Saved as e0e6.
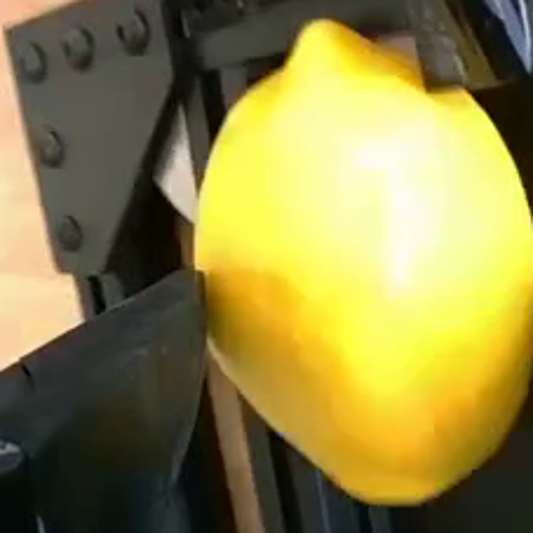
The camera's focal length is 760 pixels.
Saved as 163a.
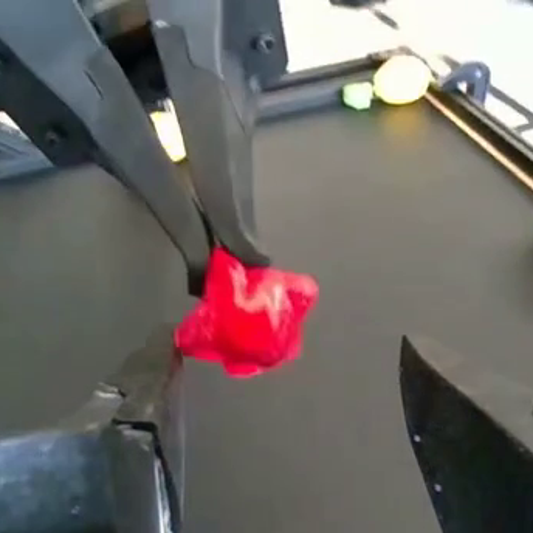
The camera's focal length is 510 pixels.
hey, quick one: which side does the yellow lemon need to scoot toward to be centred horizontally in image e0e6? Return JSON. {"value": "left"}
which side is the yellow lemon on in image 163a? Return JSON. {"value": "right"}
